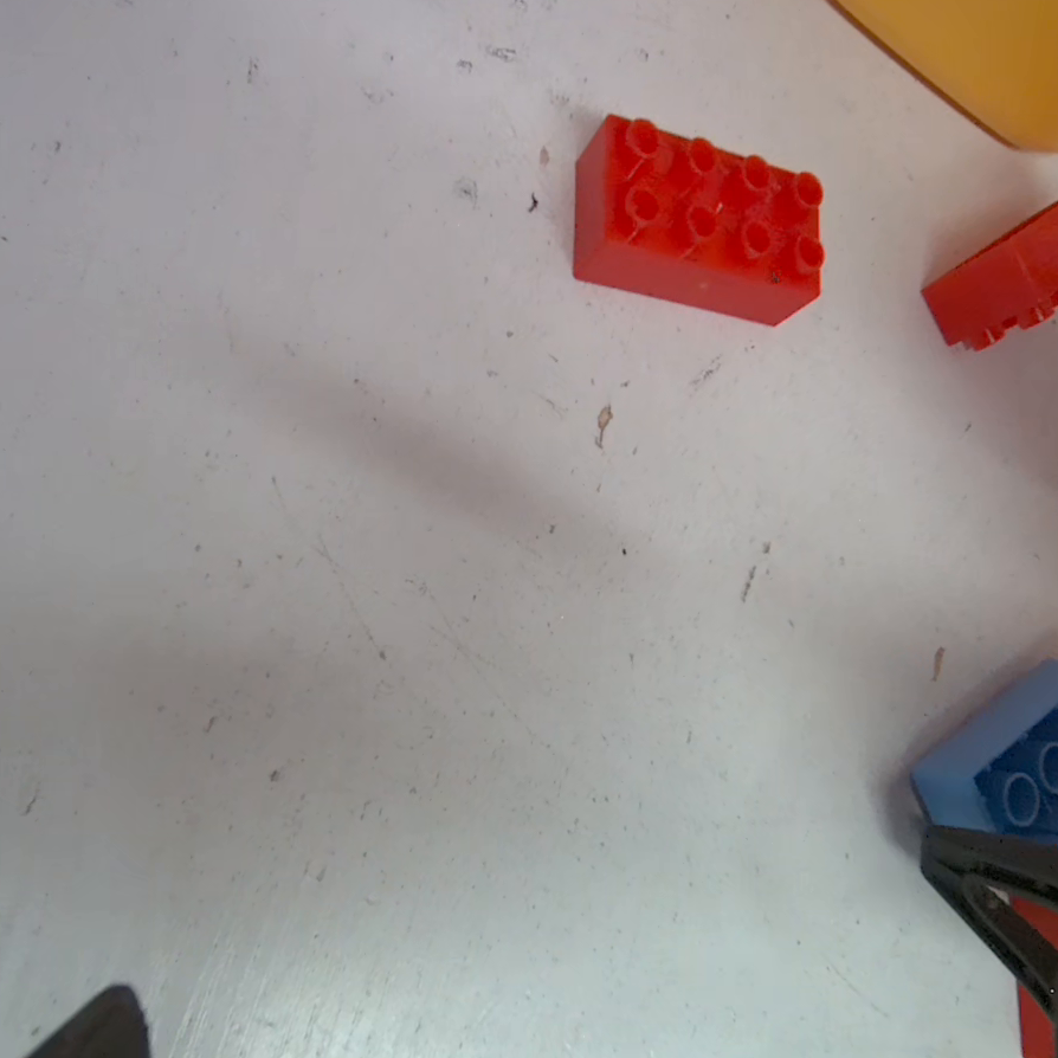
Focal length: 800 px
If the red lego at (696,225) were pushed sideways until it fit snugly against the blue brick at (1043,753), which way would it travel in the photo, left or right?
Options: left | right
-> right
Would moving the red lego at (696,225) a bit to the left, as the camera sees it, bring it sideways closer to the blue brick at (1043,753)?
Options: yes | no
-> no
